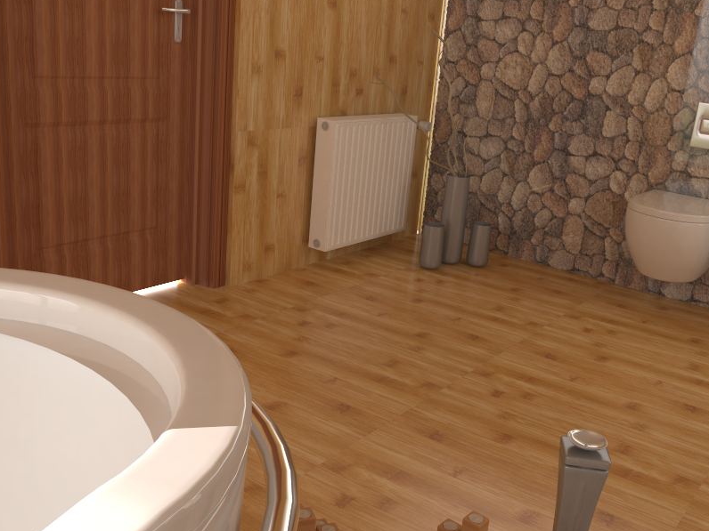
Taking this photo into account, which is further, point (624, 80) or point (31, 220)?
point (624, 80)

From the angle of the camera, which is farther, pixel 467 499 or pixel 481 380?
pixel 481 380

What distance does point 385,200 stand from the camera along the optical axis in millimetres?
3961

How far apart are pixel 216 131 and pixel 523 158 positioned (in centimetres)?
168

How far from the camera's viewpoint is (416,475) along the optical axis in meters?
2.07

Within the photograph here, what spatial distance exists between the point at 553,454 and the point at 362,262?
5.99 ft

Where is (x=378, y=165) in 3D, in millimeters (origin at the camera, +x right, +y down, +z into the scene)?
(116, -483, 3835)

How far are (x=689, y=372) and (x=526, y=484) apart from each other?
1164 mm

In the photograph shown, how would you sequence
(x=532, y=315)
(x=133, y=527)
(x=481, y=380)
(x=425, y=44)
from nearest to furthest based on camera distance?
(x=133, y=527), (x=481, y=380), (x=532, y=315), (x=425, y=44)

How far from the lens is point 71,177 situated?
2.83m

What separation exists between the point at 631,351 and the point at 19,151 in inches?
91.5

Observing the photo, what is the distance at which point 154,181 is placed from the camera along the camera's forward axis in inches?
123

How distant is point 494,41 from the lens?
4.04m

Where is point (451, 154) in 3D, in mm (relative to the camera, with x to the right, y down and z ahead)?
(529, -609, 4308)

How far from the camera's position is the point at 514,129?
406 cm

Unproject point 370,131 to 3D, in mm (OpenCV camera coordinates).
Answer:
(74, -630, 3712)

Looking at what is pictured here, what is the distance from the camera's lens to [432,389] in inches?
102

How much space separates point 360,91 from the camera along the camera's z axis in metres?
3.78

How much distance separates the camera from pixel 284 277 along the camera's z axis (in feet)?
11.7

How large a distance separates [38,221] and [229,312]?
2.48 feet

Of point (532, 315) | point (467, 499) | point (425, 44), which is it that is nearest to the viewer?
point (467, 499)

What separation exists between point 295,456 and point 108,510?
1444mm

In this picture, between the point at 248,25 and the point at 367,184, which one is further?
the point at 367,184
